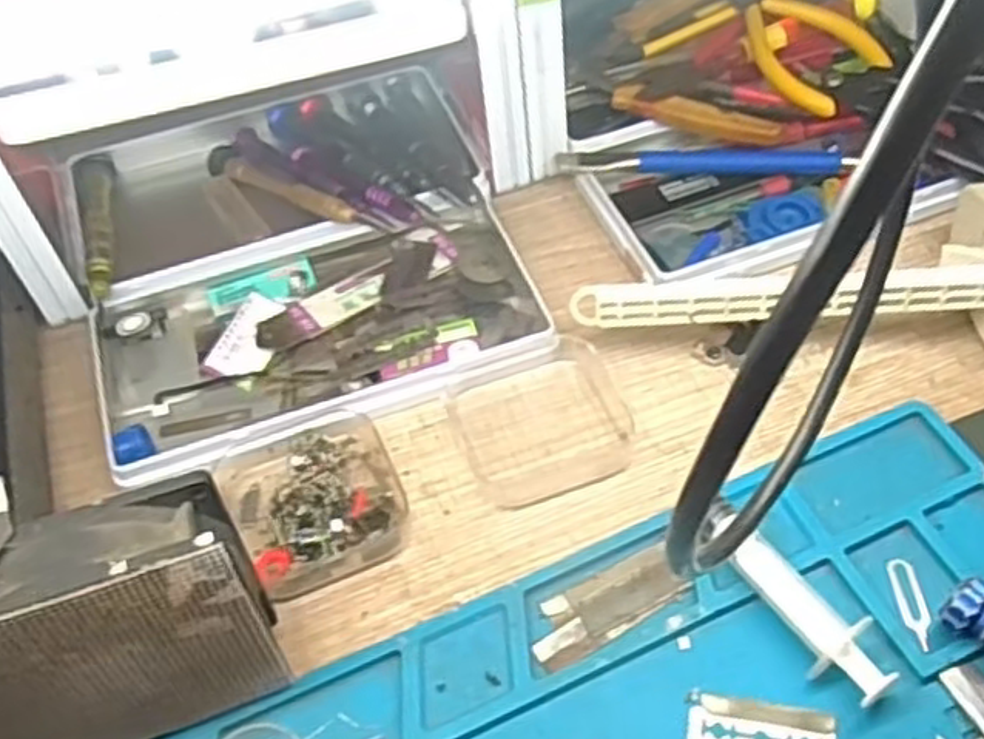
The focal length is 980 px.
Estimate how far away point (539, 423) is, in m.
0.368
